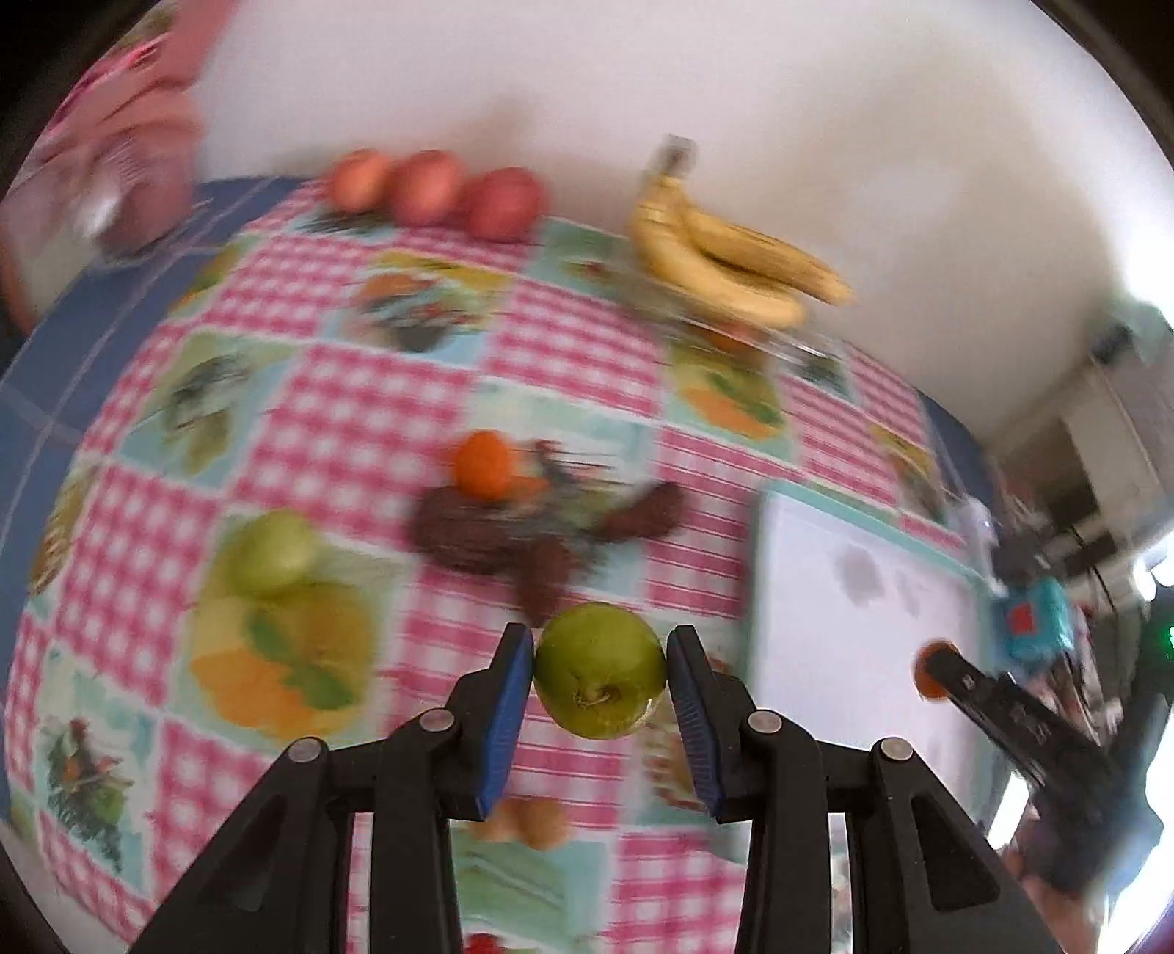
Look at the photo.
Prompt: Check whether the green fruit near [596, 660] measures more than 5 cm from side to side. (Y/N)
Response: N

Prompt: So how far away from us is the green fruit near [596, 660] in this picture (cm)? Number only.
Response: 10.4

